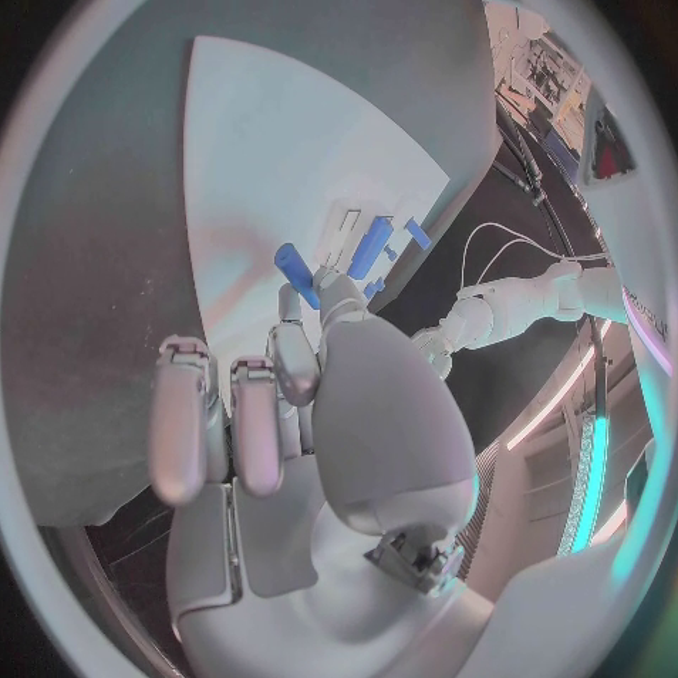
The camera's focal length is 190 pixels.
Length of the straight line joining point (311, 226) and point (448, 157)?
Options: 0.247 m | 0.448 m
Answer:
0.247 m
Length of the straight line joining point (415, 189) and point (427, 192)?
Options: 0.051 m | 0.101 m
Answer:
0.051 m
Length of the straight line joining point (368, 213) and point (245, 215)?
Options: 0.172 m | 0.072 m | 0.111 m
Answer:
0.111 m
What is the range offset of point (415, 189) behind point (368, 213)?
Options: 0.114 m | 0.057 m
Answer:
0.057 m
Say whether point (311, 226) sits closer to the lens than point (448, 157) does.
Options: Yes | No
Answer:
Yes
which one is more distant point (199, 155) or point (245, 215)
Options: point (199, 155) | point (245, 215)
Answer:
point (245, 215)
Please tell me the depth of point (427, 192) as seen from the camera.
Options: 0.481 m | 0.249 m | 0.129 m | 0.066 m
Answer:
0.249 m
